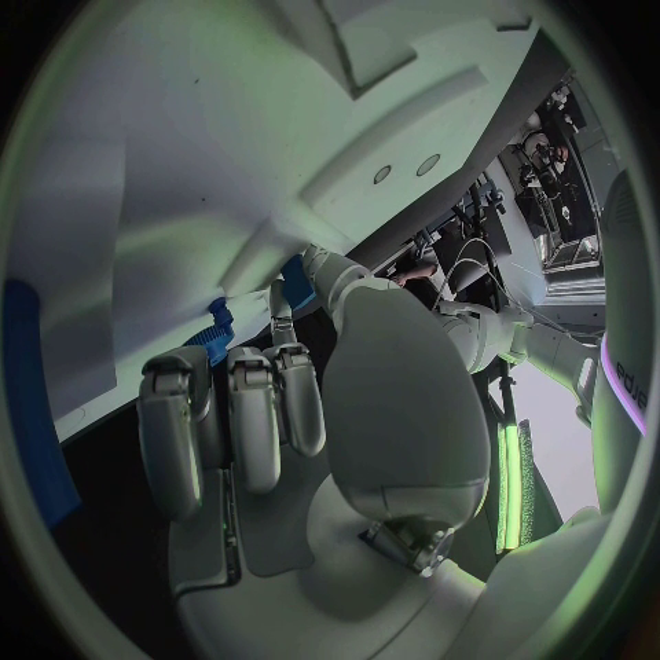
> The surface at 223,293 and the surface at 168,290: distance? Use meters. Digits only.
0.048
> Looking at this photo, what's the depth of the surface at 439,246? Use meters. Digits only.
1.114
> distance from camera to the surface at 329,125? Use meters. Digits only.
0.053
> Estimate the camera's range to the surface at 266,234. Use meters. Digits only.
0.088
